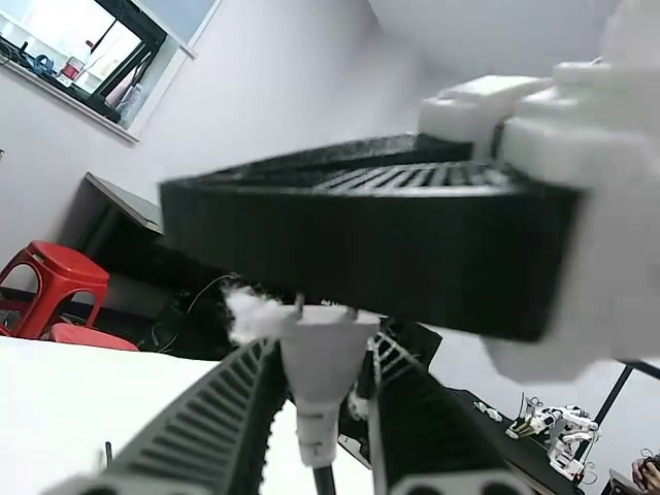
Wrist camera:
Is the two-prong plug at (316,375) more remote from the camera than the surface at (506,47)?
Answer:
no
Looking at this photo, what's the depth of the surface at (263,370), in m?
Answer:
0.103
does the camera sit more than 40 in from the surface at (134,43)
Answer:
yes
